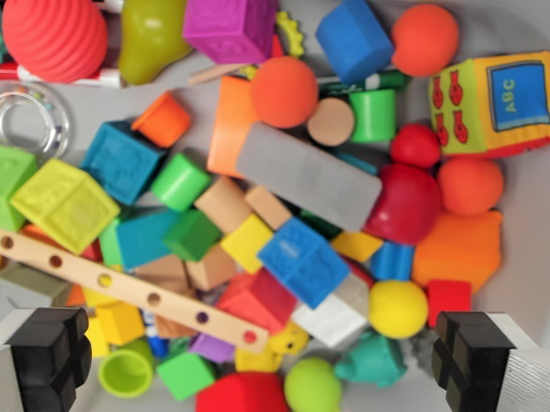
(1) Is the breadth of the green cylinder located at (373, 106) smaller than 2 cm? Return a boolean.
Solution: false
